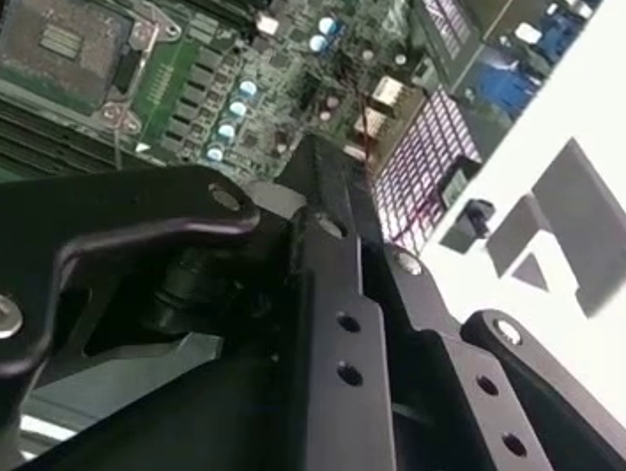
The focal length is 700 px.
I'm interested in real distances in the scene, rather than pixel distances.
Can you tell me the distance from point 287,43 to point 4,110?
0.499 ft

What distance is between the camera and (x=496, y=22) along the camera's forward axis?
22.4 cm

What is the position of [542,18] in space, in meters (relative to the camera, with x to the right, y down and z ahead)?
(0.072, -0.069, 0.222)

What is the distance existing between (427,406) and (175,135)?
11.38 inches

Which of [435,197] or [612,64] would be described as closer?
[612,64]

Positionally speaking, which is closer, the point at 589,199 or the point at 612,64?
the point at 612,64

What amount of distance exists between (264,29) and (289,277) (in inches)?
9.18

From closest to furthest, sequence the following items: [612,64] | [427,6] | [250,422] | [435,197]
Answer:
[250,422] < [612,64] < [435,197] < [427,6]

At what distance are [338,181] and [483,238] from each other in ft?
0.284

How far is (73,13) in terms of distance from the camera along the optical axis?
1.067 ft

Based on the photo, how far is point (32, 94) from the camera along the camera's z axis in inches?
13.74

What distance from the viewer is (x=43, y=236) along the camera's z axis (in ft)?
0.272

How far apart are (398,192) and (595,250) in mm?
81

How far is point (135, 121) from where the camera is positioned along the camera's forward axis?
359 millimetres

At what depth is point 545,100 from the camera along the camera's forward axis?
19.4cm

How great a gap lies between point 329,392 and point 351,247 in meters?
0.045

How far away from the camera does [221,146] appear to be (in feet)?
1.204

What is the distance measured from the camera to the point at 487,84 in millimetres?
227

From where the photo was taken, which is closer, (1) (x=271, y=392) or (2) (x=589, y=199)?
(1) (x=271, y=392)

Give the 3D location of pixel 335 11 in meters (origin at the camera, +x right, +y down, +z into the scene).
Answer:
(0.010, -0.106, 0.330)

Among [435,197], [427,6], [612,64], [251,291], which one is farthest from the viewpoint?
[427,6]

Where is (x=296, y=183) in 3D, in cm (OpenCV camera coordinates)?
(-0.4, -1.1, 15.1)

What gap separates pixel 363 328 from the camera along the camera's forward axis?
3.72 inches
